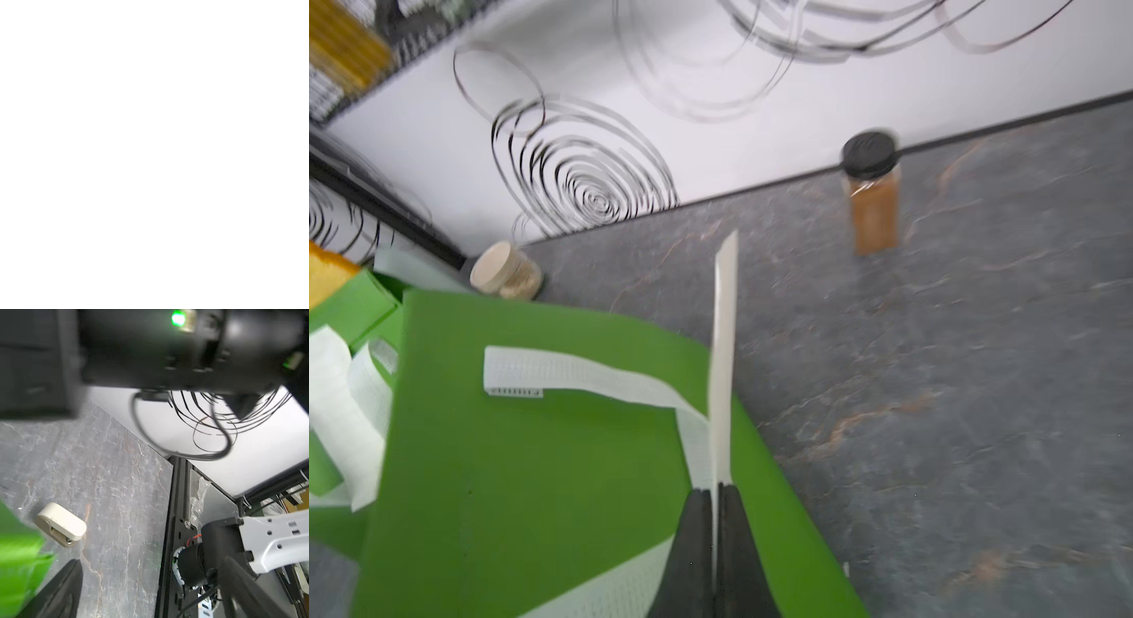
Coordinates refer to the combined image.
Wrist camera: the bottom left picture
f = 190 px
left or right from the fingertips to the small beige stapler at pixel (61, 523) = left
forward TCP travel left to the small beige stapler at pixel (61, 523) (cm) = 12.8
